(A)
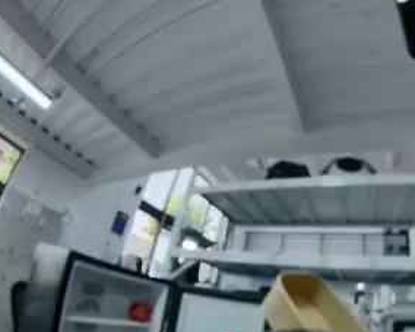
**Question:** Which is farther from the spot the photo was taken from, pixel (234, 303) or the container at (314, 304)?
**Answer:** pixel (234, 303)

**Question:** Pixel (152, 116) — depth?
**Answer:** ~2.65 m

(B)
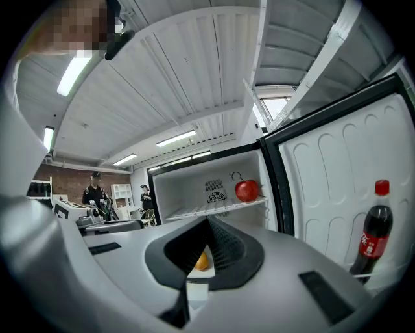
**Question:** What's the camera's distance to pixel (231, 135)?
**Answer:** ~3.82 m

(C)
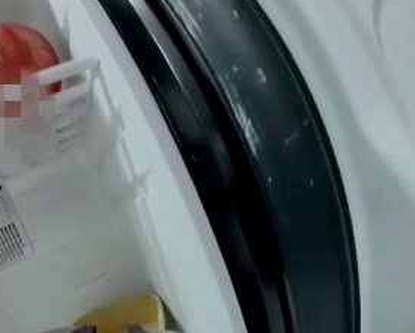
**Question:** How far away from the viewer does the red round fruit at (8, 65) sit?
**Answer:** ~0.10 m

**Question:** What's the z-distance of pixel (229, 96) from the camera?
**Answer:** ~0.08 m

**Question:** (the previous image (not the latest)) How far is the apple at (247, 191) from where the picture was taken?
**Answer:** ~0.29 m

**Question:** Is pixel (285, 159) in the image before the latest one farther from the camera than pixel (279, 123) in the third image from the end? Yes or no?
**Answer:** no

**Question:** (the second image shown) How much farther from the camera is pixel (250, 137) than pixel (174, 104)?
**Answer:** ~1.96 m

